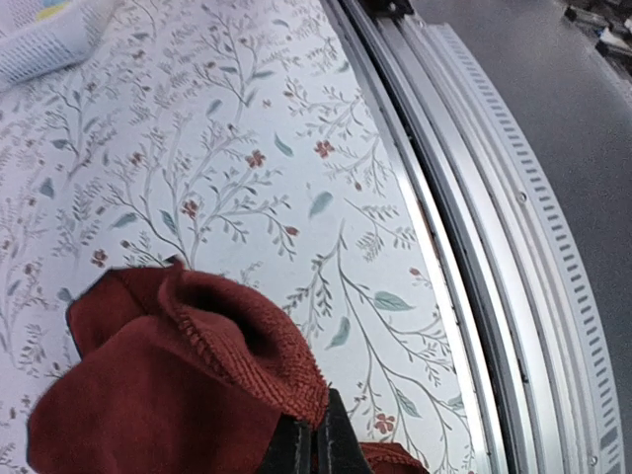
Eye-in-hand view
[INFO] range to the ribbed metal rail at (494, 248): 10.6 inches
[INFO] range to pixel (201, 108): 12.6 inches
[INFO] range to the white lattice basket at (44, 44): 11.6 inches
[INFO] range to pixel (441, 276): 10.3 inches
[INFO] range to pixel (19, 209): 10.7 inches
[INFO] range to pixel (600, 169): 12.3 inches
